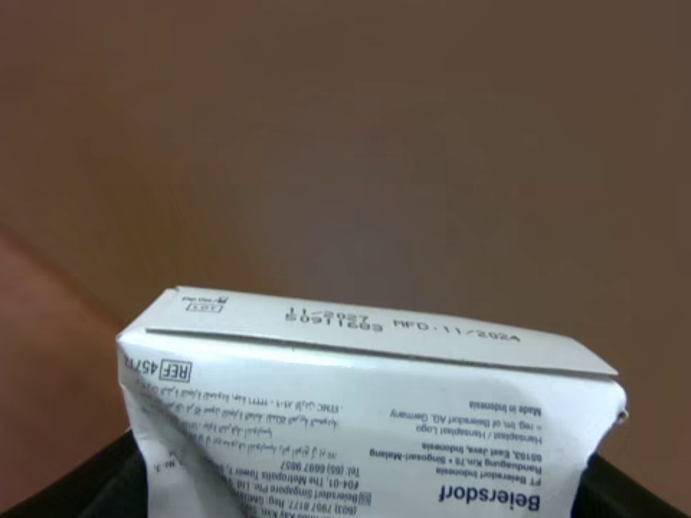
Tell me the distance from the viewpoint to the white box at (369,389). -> 6.7 cm
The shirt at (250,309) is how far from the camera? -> can't see any shirt
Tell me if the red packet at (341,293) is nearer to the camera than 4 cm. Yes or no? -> red packet not found
